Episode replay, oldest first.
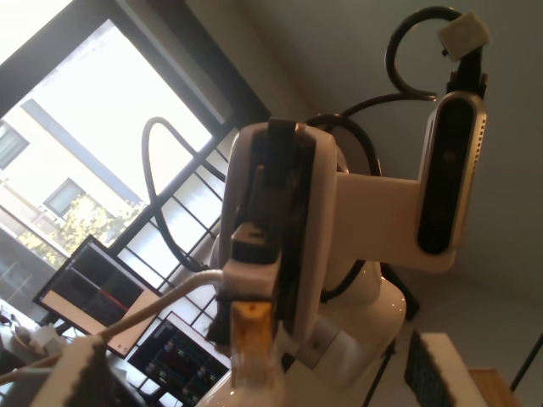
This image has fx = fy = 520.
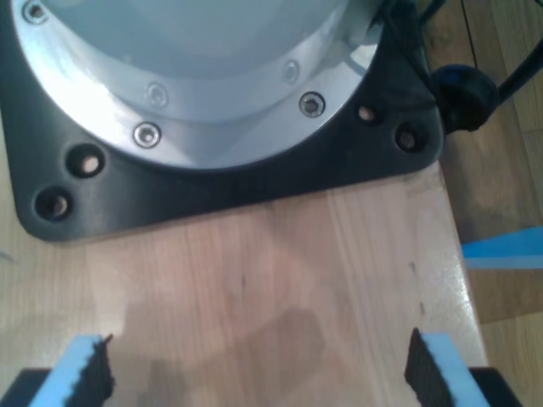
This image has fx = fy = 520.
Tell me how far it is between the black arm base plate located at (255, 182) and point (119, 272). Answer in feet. 0.2
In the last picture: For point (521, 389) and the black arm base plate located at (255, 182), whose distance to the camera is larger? point (521, 389)
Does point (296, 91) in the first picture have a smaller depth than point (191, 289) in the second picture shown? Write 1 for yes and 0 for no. 0
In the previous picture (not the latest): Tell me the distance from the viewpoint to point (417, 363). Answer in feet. 0.4
